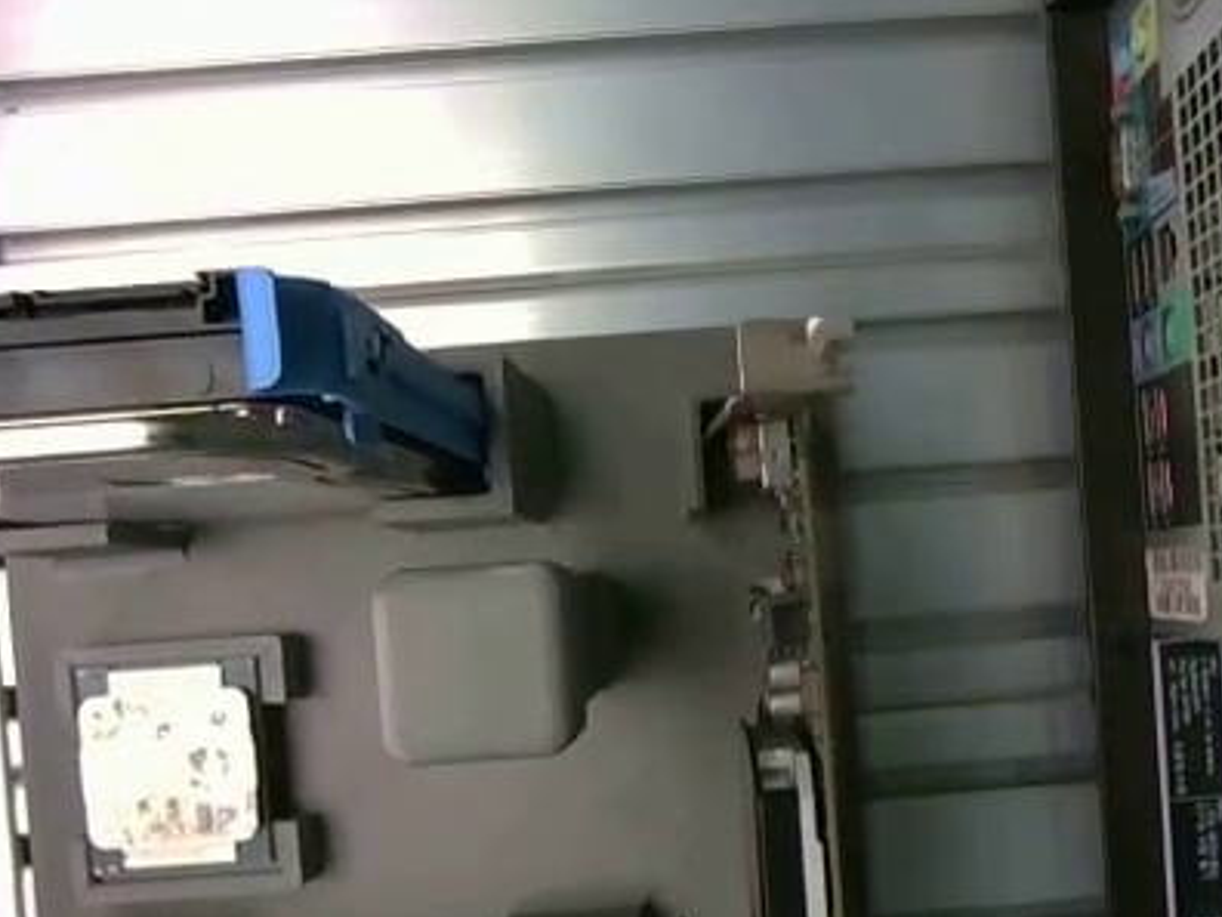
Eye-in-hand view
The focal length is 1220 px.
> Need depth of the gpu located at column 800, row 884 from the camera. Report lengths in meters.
around 0.245 m
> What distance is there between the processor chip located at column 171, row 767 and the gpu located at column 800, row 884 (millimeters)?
around 167 mm
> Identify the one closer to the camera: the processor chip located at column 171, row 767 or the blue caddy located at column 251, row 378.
the blue caddy
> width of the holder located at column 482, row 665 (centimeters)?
around 2.9 cm
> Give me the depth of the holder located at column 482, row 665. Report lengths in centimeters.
around 17.8 cm
